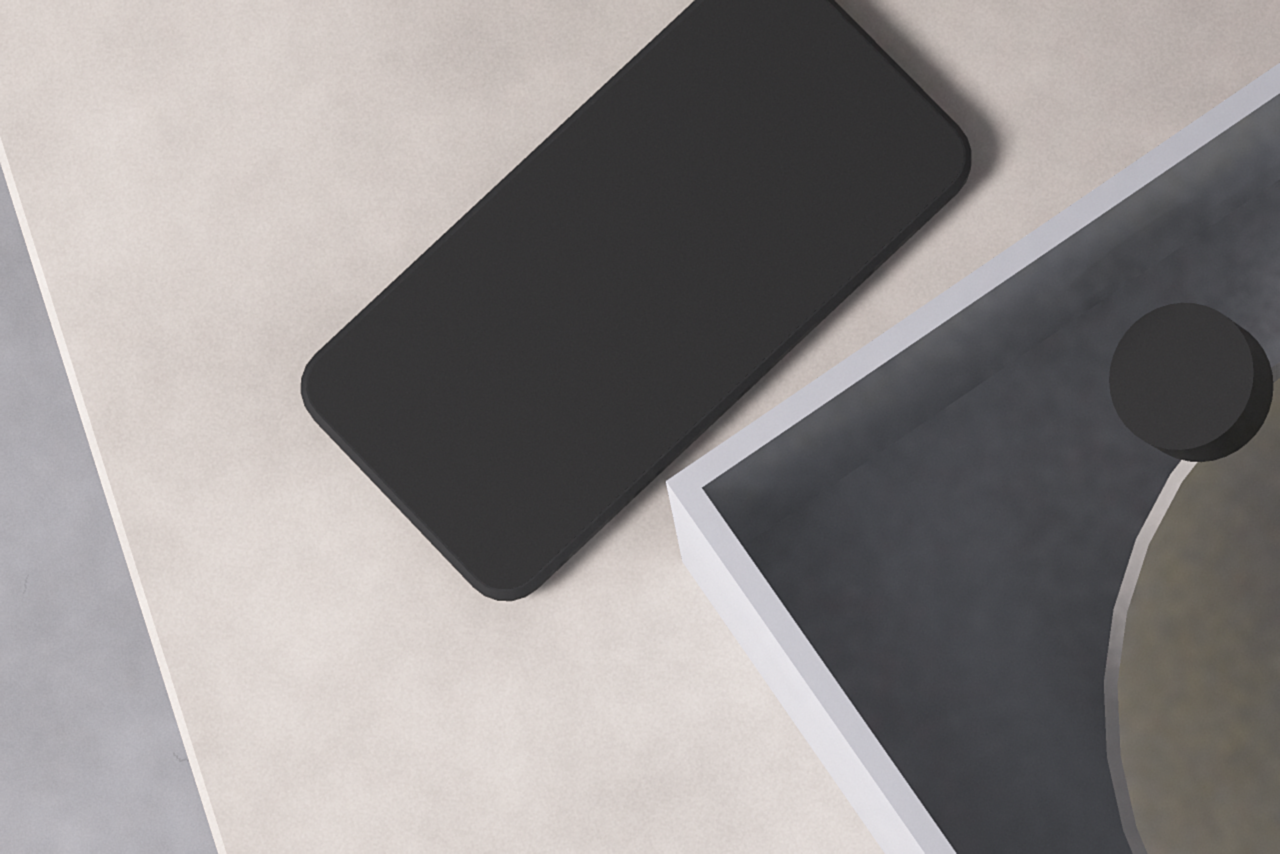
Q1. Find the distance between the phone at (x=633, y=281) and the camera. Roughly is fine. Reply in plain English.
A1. The phone at (x=633, y=281) has a depth from the camera of 1.2 m.

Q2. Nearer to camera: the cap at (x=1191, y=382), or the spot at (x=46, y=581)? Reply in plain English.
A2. In the comparison between the cap at (x=1191, y=382) and the spot at (x=46, y=581), the closer to the camera is the cap at (x=1191, y=382).

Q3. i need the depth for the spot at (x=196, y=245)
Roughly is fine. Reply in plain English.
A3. By my estimate, the spot at (x=196, y=245) is 1.3 m from the camera.

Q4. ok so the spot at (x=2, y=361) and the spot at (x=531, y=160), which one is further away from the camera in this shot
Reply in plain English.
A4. Out of the spot at (x=2, y=361) and the spot at (x=531, y=160), the one further from the camera is the spot at (x=2, y=361).

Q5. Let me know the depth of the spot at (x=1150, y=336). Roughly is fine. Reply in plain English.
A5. The estimated depth of the spot at (x=1150, y=336) from the camera is 1.2 m.

